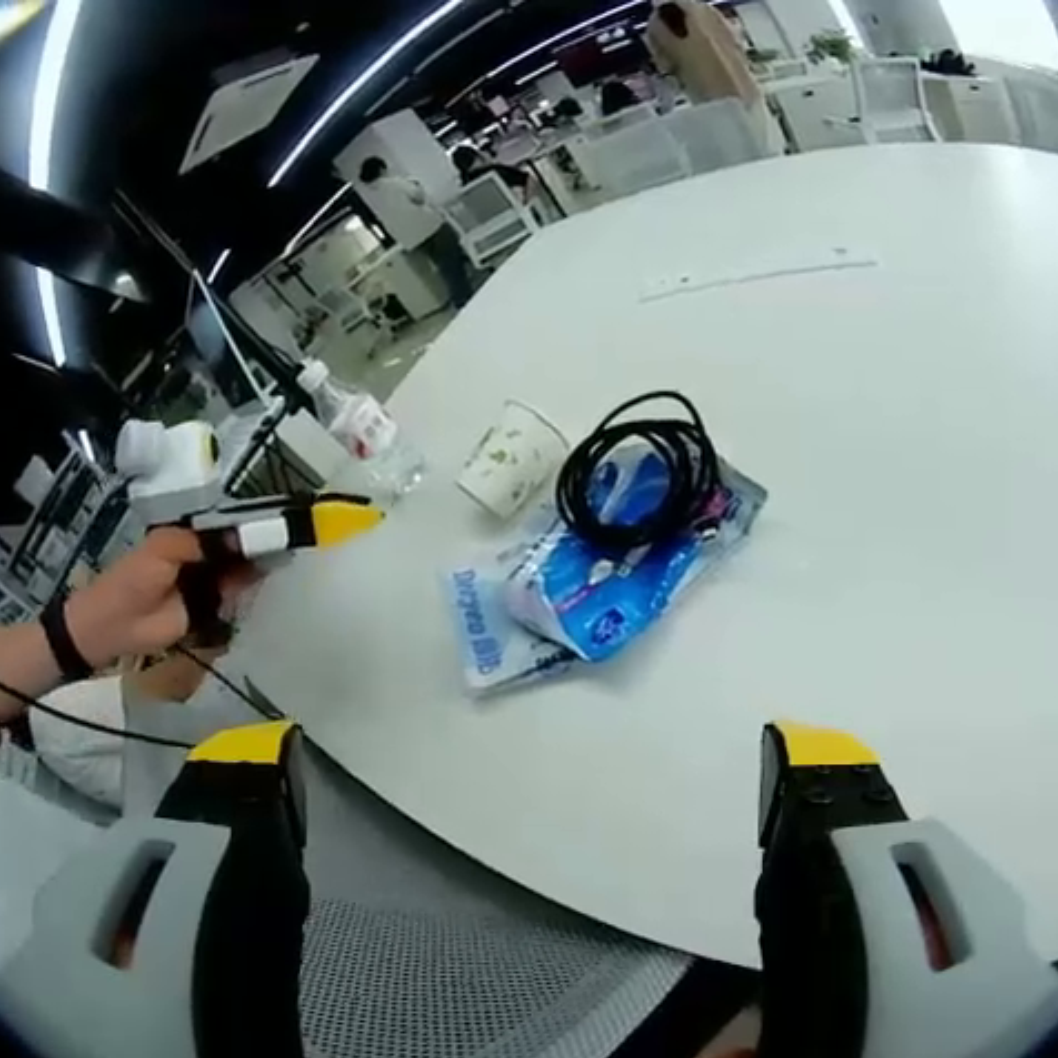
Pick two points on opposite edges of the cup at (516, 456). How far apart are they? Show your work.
Real size ≈ 8.2 cm
Endpoints: (484, 505), (543, 416)
Apparent size = √((543 − 484)² + (505 − 416)²) = 107 px
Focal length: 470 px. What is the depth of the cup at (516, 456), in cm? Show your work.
Distance from the camera = focal length × real size ÷ apparent size = 470 × 8.2 ÷ 107 = 36.0 cm
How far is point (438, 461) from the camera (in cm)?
52.5
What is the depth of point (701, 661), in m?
0.227
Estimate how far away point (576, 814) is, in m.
0.208
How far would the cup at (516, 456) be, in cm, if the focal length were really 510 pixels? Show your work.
Distance from the camera = focal length × real size ÷ apparent size = 510 × 8.2 ÷ 107 = 39.1 cm
